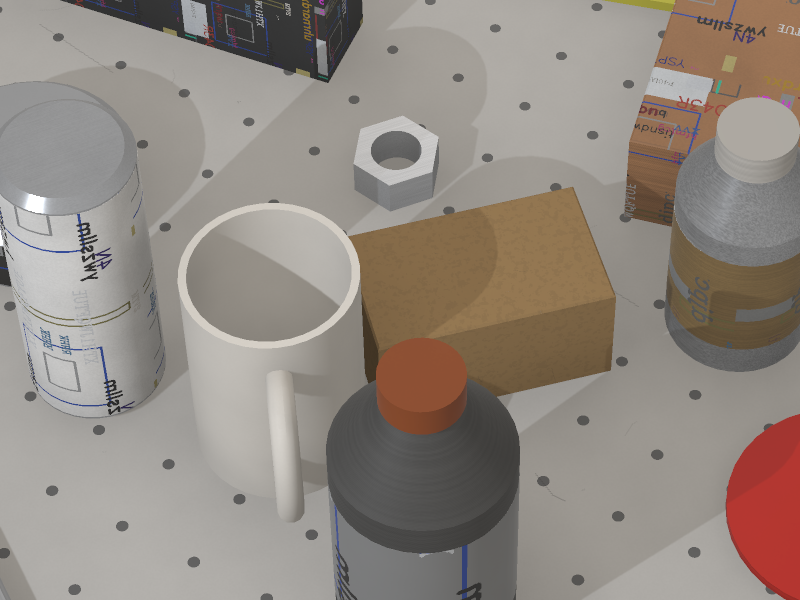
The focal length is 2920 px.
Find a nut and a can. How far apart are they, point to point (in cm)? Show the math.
Nut: at (394, 145), depth ~ 119.2 cm
Can: at (80, 257), depth ~ 103.7 cm
Difference across the image ~ 12.1 cm
Depth difference = 119.2 - 103.7 = 15.5 cm
Distance = sqrt(difference across the image**2 + depth difference**2) = sqrt(12.1**2 + 15.5**2) = 19.7 cm
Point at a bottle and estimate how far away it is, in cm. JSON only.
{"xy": [738, 241], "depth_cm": 106.7}
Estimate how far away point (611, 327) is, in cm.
110.8
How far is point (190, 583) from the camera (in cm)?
107.8
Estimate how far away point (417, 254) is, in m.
1.10
